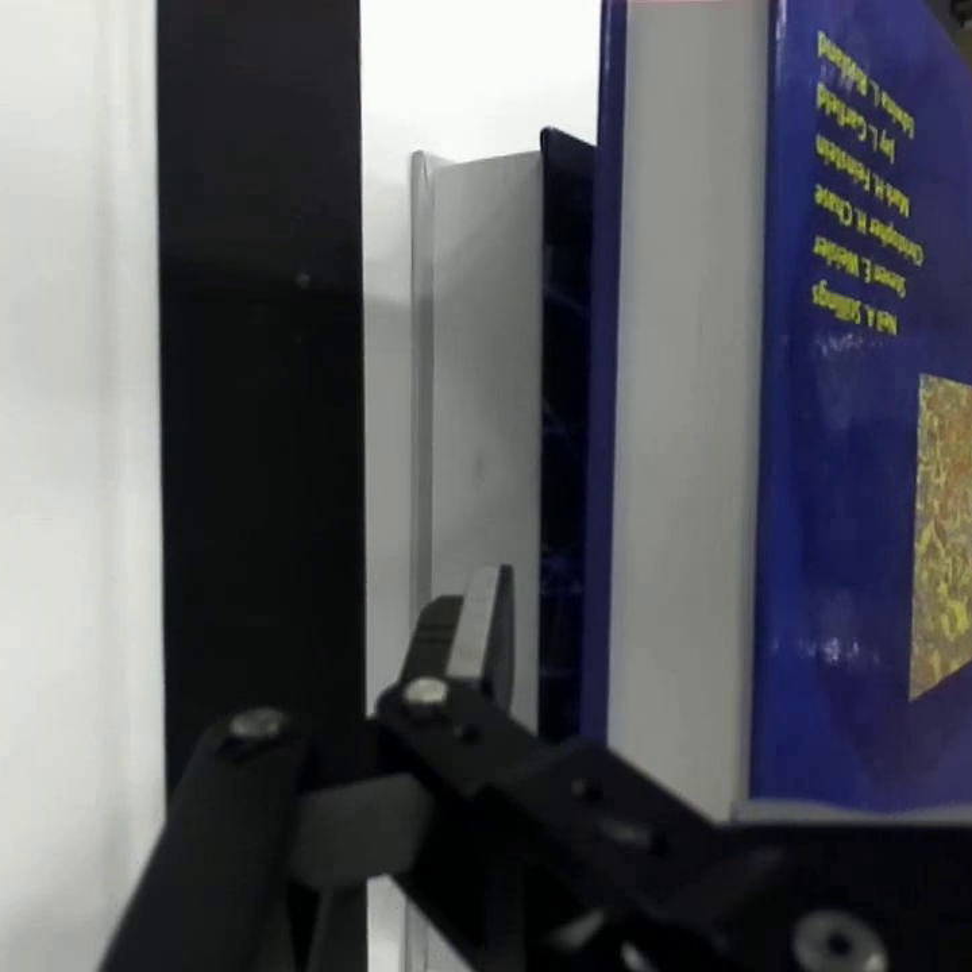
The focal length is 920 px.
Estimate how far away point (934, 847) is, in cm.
8.8
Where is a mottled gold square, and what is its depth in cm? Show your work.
Pixel: (955, 407)
Edge pixels: (948, 675), (957, 382)
Apparent span = sqrt((957 - 948)**2 + (675 - 382)**2) = 293 px
Physical span ~ 7.4 cm
Depth = focal length * physical span / apparent span = 920 * 7.4 / 293 = 23.2 cm
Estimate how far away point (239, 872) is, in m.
0.08
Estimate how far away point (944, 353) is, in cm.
22.1
